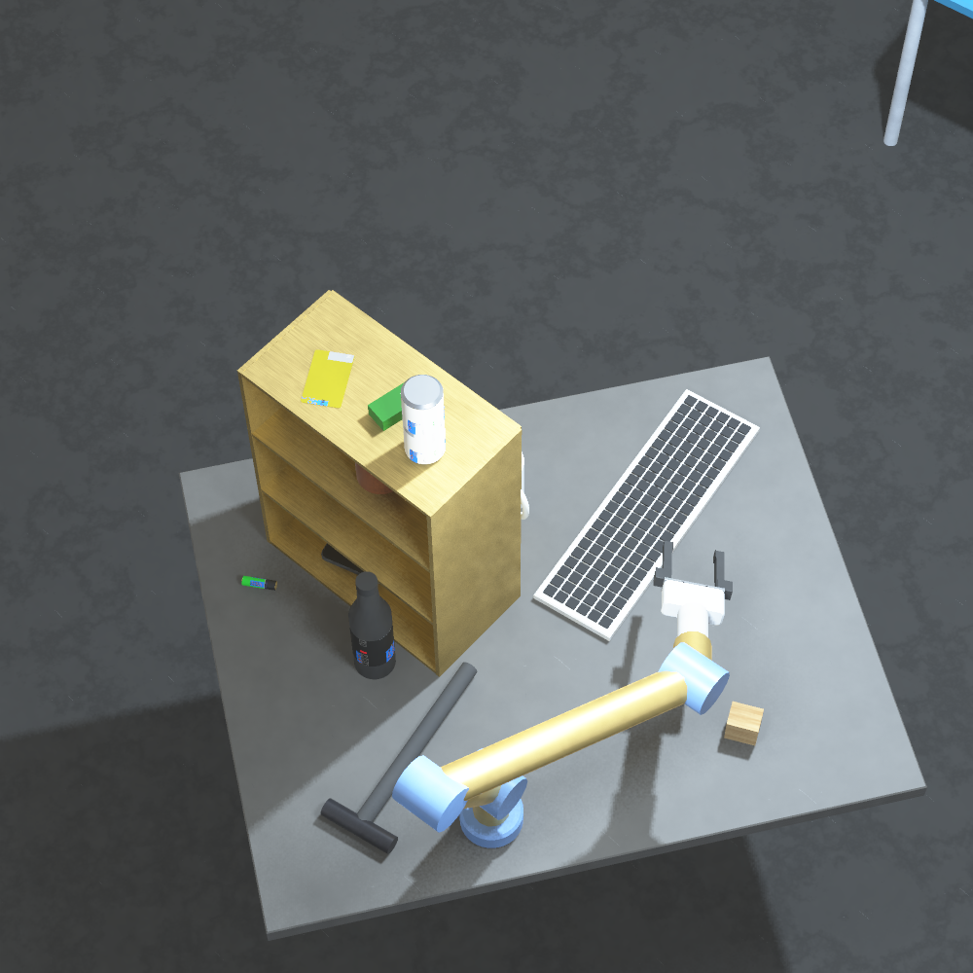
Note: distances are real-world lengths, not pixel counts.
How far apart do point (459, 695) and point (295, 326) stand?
582 mm

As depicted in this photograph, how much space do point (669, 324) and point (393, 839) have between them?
5.161 feet

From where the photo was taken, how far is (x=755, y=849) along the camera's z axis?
12.474 feet

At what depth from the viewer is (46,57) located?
475.7 centimetres

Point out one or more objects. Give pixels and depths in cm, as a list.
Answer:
- hammer (406,755): 317.3 cm
- bottle (372,630): 314.4 cm

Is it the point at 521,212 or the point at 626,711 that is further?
the point at 521,212

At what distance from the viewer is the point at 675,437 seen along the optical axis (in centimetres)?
346.0

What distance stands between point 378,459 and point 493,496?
0.176 m

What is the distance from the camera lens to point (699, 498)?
340.2 centimetres

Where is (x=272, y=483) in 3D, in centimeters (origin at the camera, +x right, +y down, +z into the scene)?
(-30.5, -0.5, 326.4)

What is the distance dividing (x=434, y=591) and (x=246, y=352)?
1410 millimetres

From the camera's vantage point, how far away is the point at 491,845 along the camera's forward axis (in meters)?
3.112

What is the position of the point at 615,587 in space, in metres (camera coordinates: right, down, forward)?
(0.188, 0.147, 3.323)

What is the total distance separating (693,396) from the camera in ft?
11.495

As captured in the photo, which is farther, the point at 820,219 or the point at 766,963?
the point at 820,219

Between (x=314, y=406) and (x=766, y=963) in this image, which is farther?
(x=766, y=963)

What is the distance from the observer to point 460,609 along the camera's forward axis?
10.408 feet

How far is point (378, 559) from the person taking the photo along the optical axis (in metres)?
3.194
